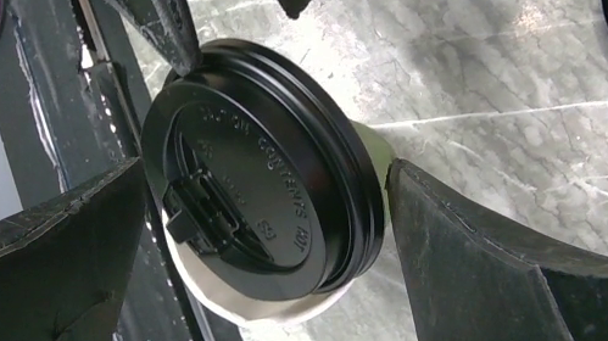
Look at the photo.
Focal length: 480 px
Input: depth of the black lid seen at (262,177)
(in centimetres) Just the number.
Output: 13.1
